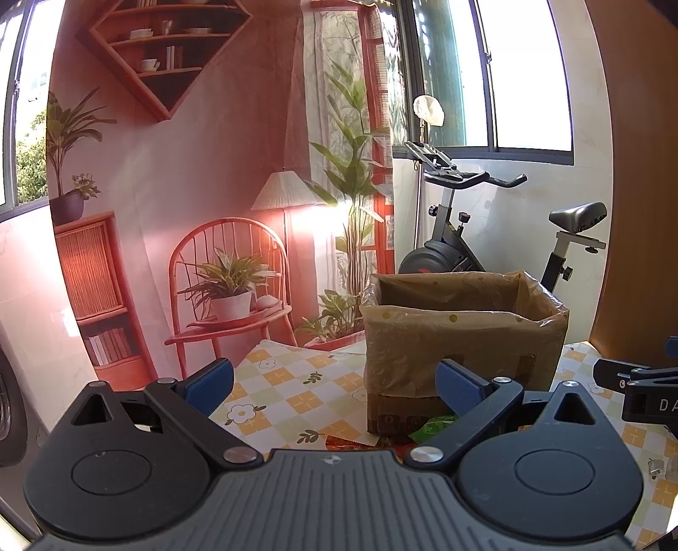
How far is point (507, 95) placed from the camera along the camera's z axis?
1.272 metres

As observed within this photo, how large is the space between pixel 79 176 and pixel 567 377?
4.321ft

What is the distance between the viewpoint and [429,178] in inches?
45.66

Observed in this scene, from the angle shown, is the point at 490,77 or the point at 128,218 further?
the point at 490,77

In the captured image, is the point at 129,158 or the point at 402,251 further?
the point at 402,251

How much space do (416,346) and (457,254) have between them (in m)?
1.106

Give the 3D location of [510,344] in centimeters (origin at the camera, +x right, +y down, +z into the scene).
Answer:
(23.9, 7.7, 37.8)

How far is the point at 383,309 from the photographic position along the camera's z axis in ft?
1.377

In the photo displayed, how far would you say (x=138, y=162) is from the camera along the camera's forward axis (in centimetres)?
71.5

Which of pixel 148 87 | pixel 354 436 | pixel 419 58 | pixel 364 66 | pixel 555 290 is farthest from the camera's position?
pixel 419 58

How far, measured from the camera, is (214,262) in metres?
0.930

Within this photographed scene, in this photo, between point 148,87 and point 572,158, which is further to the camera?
point 572,158

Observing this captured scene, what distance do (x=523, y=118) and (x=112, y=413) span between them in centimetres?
182.3

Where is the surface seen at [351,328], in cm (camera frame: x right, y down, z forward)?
(7.3, 17.2, 132.4)

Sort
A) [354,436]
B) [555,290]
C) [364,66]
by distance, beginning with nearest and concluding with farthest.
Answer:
[354,436]
[364,66]
[555,290]

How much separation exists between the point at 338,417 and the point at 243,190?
2.361 ft

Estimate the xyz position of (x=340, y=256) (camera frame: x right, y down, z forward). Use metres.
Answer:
(0.026, -0.119, 1.212)

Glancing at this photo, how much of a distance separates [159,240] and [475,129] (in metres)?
1.691

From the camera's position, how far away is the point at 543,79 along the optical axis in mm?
1049

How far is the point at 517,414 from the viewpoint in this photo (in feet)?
0.273

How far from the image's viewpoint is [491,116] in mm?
1391

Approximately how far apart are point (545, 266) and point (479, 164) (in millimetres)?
623

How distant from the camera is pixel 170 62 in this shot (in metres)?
0.663
